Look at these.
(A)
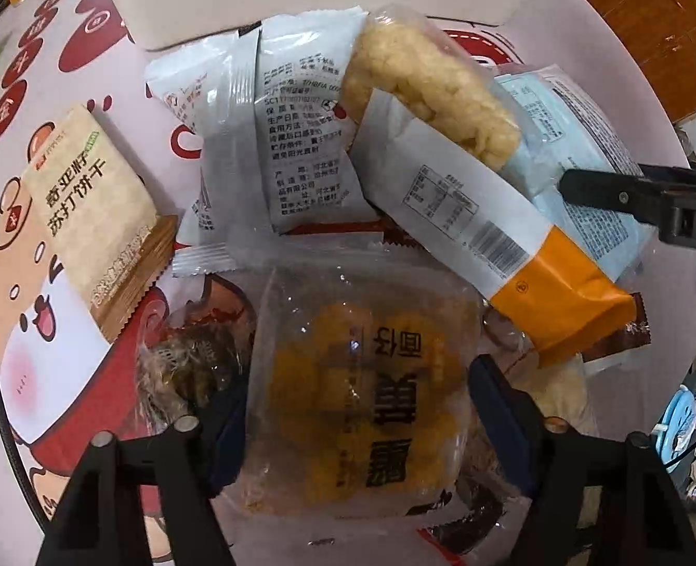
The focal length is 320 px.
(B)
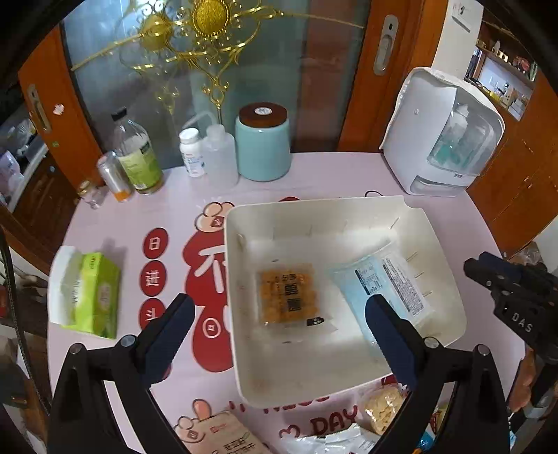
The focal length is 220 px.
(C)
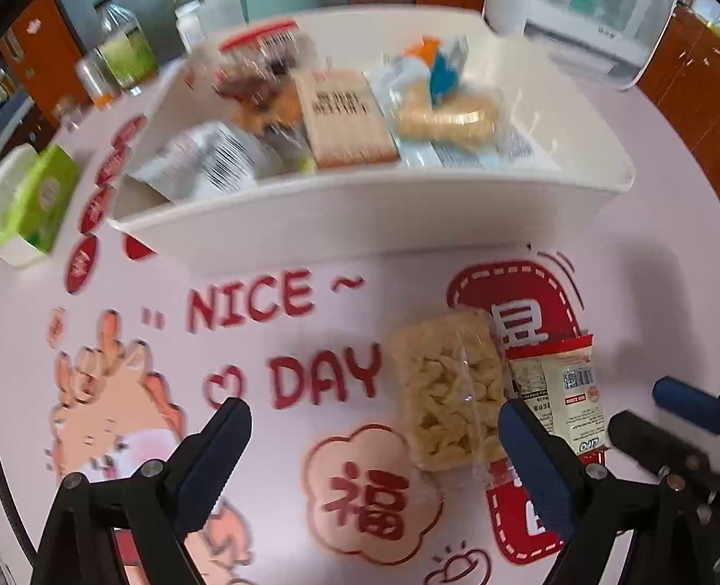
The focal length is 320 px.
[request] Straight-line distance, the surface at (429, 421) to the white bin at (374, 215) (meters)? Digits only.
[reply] 0.11
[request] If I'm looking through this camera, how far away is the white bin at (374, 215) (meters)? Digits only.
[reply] 0.16
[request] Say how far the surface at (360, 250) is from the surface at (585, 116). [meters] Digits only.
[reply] 0.19
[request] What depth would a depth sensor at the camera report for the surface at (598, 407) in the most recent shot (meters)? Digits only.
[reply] 0.16
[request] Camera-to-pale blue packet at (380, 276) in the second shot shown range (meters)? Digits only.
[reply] 0.30
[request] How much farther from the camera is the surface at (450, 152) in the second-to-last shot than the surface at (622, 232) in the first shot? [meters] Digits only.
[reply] 0.22
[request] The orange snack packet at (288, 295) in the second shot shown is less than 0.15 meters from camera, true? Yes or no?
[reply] no
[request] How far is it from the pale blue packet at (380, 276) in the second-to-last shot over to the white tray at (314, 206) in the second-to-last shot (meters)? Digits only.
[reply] 0.15
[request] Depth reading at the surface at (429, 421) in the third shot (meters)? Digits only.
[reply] 0.15
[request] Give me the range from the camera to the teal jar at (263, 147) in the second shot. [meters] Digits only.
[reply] 0.35
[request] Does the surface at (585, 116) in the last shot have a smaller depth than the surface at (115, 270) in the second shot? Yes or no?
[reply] yes
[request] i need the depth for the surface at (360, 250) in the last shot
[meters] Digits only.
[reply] 0.20
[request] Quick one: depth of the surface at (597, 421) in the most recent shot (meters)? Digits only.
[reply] 0.15
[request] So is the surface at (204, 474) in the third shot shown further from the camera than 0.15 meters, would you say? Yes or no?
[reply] no
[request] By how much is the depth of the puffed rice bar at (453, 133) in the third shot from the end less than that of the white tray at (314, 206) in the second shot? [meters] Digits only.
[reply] 0.19
